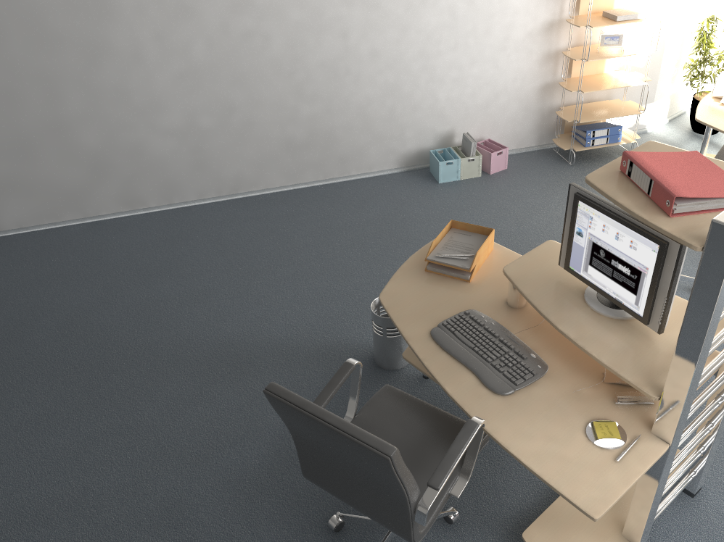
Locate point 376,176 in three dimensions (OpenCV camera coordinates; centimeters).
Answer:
(12, -81, 550)

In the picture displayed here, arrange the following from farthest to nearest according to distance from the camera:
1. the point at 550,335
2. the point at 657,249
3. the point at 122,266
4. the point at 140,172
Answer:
the point at 140,172 > the point at 122,266 > the point at 550,335 > the point at 657,249

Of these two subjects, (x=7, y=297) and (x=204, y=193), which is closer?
(x=7, y=297)

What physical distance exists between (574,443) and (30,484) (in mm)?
2503

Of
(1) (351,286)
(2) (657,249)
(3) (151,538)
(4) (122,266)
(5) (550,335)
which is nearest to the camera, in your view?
(2) (657,249)

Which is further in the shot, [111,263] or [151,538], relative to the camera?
[111,263]

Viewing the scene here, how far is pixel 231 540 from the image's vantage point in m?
2.75

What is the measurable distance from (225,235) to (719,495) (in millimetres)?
3532

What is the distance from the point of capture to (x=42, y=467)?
3139 mm

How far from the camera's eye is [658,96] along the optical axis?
577cm

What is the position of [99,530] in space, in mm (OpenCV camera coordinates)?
(-1155, 1143, 2833)

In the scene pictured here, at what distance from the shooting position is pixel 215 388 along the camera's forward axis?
3.52 m

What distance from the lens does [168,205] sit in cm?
525

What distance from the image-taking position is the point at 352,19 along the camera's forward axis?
188 inches

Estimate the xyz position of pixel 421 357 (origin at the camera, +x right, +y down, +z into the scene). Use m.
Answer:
(0.23, 0.34, 2.54)

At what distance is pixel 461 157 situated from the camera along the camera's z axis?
17.6 feet

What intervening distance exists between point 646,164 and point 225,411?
236 centimetres

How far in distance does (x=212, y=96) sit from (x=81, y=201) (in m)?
1.35

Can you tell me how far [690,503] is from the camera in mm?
2752

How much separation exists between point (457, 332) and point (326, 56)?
3.03 meters

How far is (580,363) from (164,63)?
3662mm

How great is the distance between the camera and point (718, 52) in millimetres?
5398

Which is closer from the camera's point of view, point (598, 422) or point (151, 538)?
point (598, 422)
